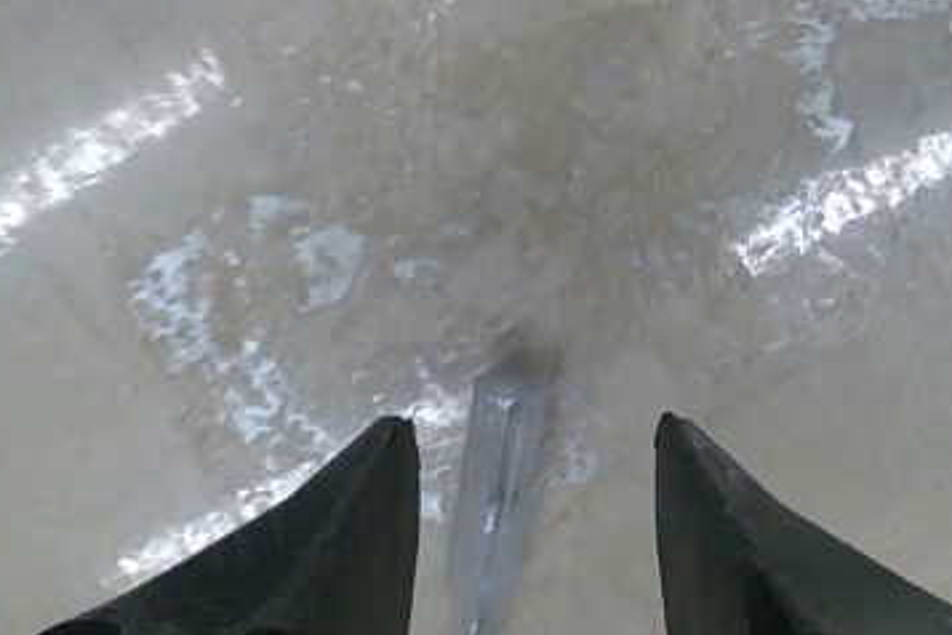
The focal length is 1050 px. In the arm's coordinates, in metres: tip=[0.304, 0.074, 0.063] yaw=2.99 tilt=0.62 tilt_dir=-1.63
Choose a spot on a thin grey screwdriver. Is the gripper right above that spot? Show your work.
Thin grey screwdriver: at (484, 524)
Spot straight below the gripper: (556, 337)
Offset right in the picture ≈ -0.014 m
Offset up in the picture ≈ -0.040 m
Picture right, in the arm's axes = (cos(yaw), sin(yaw)) = (cos(2.99), sin(2.99)) = (-0.989, 0.151)
Picture up, in the arm's axes = (-sin(yaw), cos(yaw)) = (-0.151, -0.989)
Move = offset right · picture right + offset up · picture up = -0.014 · (-0.989, 0.151) + (-0.040) · (-0.151, -0.989) = (0.020, 0.037) m
Target = tip + move = (0.304, 0.074) + (0.020, 0.037) = (0.324, 0.111) m
Distance to move = √(0.020² + 0.037²) = 0.042 m
Lined up (within 0.02 m)? 0.042 ≥ 0.02, so no
